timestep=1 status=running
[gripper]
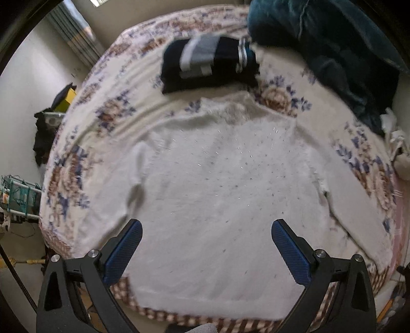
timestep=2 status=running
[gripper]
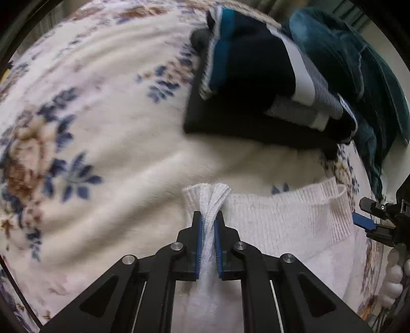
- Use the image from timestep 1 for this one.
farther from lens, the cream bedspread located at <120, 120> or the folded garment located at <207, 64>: the cream bedspread
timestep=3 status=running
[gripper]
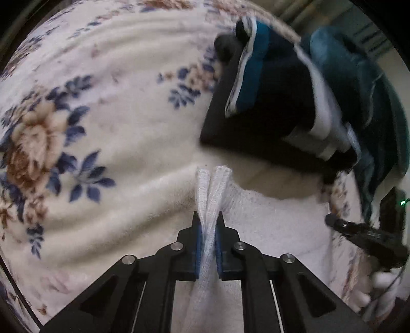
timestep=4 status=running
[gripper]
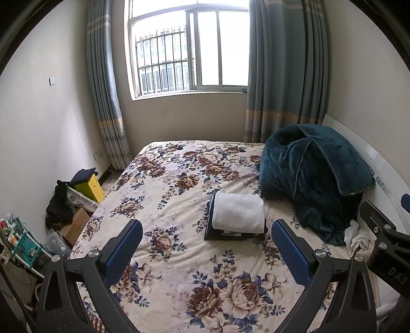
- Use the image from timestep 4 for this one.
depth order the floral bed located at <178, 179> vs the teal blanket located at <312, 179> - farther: the floral bed
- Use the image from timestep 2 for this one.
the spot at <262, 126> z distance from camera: 19.7 cm
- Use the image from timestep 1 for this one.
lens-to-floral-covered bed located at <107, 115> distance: 40.4 cm
